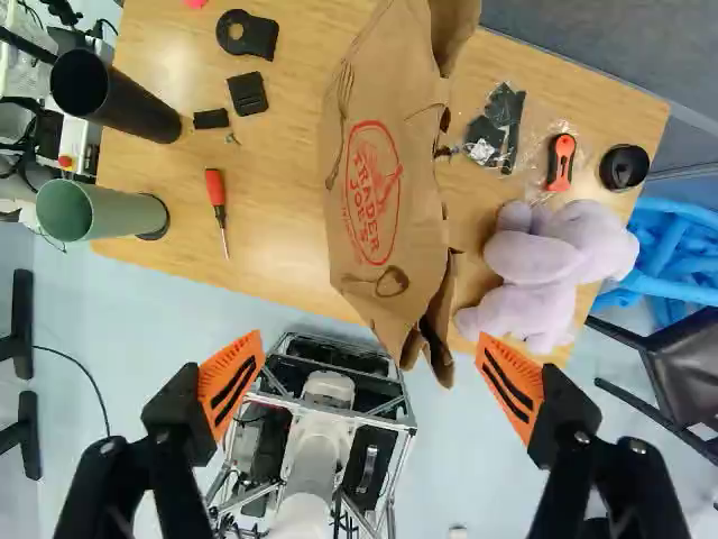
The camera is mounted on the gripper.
### which is deeper the red screwdriver at 214,186 or the point at 357,327
the point at 357,327

### which is deeper the point at 592,348 or the orange cutter at 561,161
the point at 592,348

### which is deeper the point at 98,310 or the point at 460,166
the point at 98,310

### which is deeper the point at 353,145 or the point at 245,53
the point at 245,53

### Find the distance between the point at 211,420 and the camera. Use mm.
approx. 121 mm

